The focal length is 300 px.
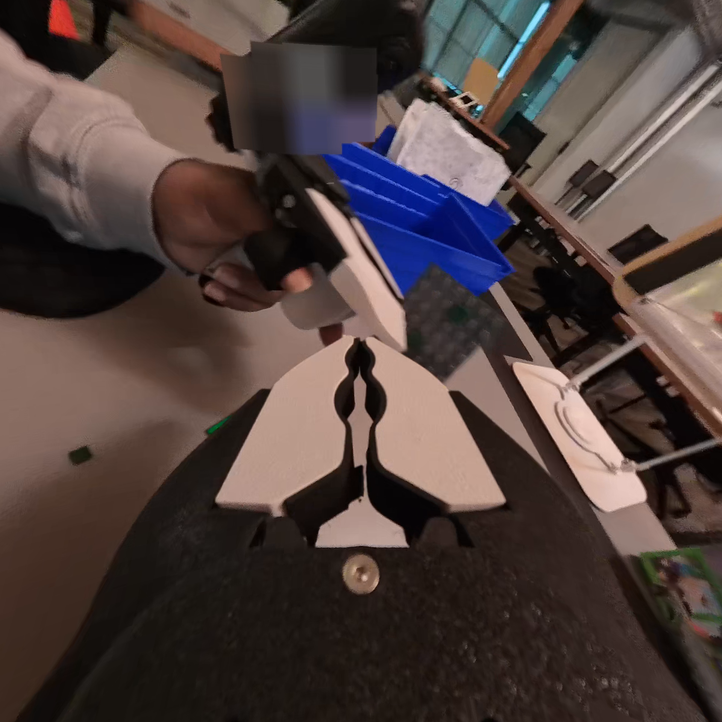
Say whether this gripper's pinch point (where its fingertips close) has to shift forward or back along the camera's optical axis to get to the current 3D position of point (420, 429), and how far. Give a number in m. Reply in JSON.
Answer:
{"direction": "back", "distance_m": 0.063}

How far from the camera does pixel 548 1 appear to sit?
4406 millimetres

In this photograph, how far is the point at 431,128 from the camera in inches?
22.73

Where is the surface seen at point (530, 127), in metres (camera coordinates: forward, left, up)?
(3.431, -1.919, 2.647)

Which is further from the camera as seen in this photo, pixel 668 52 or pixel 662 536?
pixel 668 52

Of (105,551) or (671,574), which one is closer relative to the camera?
(105,551)

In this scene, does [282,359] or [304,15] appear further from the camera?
[282,359]

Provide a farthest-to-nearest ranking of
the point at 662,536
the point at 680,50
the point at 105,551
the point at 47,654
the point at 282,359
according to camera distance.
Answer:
1. the point at 680,50
2. the point at 662,536
3. the point at 282,359
4. the point at 105,551
5. the point at 47,654

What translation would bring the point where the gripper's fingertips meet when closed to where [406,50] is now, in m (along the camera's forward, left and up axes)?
(0.004, -0.022, 0.144)

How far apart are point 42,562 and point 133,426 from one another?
72 mm

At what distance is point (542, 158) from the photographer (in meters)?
4.544

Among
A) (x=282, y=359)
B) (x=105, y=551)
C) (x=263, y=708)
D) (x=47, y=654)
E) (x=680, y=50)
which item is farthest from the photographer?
(x=680, y=50)

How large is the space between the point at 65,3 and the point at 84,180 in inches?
85.96

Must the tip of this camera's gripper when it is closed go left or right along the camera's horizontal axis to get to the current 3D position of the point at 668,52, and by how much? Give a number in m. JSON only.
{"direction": "right", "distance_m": 3.388}

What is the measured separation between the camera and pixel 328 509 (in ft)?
0.235

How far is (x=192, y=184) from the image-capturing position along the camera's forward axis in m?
0.164

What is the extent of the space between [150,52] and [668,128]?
5.491 m

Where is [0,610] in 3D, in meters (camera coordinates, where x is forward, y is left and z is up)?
(0.128, 0.152, -0.105)

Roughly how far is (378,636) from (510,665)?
18mm

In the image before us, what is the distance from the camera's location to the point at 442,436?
0.261 ft

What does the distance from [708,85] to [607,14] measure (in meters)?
1.628

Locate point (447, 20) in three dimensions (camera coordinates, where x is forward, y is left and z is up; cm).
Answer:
(464.9, -133.0, 522.6)

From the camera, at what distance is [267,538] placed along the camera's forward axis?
0.190ft

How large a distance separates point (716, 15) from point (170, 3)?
5.070m

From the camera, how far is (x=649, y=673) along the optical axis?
4.3 centimetres

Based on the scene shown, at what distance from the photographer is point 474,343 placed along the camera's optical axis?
0.153m

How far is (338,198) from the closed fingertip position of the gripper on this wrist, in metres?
0.100
